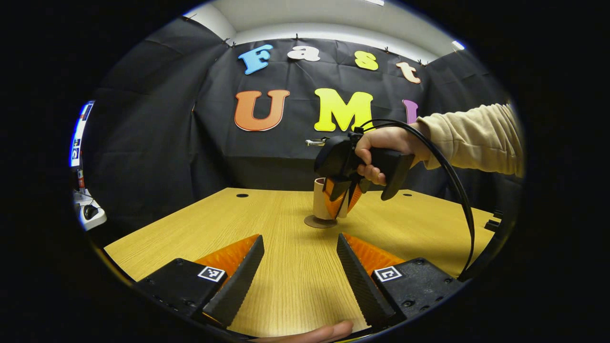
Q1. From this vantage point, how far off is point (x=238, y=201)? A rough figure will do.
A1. 51 cm

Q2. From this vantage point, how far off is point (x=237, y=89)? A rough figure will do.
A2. 68 cm

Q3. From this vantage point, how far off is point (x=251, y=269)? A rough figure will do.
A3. 10 cm

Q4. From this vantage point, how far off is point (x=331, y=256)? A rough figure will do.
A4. 23 cm

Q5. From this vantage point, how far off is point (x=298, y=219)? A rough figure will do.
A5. 40 cm

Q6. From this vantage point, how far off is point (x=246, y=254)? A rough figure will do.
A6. 10 cm

